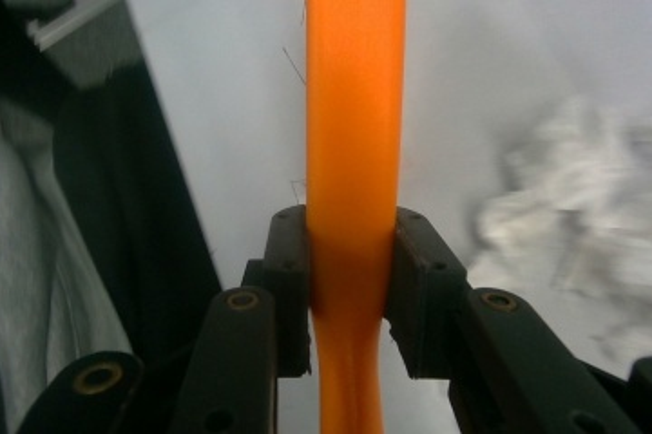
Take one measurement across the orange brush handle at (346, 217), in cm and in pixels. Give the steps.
Real size ≈ 2.0 cm
Opposite edges: (308, 217), (393, 217)
Apparent size = 393 − 308 = 85 px
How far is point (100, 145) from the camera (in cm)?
30.7
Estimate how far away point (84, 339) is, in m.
0.286
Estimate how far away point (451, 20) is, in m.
0.196
